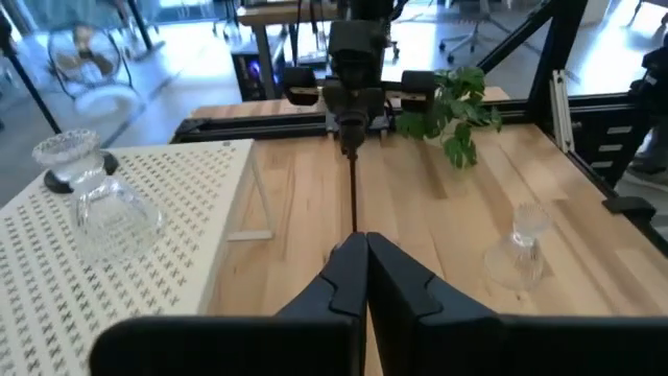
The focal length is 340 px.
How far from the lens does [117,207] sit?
275 mm

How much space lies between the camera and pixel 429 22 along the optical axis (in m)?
4.079

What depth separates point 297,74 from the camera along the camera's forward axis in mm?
413

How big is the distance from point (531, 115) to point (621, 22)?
4.790 m

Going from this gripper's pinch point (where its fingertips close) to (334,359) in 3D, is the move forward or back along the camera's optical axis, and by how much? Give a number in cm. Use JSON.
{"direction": "back", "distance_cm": 7.3}

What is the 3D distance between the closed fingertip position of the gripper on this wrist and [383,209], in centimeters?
43.1

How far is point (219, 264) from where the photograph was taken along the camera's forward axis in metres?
0.274

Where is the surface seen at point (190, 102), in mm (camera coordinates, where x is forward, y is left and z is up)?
(3004, 1300, 788)

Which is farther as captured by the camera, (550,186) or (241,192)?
(550,186)

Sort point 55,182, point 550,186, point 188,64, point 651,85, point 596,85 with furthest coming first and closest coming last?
point 188,64
point 596,85
point 651,85
point 550,186
point 55,182

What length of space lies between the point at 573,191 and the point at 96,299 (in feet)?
2.072

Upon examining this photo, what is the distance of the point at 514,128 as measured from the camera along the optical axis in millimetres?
699

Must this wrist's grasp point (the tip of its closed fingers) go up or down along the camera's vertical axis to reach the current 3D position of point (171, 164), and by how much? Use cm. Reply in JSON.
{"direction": "up", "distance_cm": 4.9}

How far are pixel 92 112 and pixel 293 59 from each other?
6.150 ft

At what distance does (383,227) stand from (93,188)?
1.183 feet

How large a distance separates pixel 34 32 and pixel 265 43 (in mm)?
4166

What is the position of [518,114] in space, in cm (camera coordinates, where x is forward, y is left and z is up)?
(70.7, -38.4, 16.2)

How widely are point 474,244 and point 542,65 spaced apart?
0.415 metres

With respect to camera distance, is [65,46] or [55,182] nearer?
[55,182]

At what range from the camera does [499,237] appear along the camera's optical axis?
18.65 inches

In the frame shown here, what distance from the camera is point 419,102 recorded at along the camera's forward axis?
397 mm

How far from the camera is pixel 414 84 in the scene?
38.3 centimetres

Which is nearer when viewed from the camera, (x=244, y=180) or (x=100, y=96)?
(x=244, y=180)

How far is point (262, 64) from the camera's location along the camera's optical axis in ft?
6.138

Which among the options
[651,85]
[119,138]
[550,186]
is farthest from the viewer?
[119,138]

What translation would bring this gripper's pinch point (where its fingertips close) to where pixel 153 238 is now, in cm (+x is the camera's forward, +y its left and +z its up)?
(17.8, 16.6, -2.2)

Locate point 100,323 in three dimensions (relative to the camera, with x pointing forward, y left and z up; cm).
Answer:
(22.8, 16.0, -9.0)
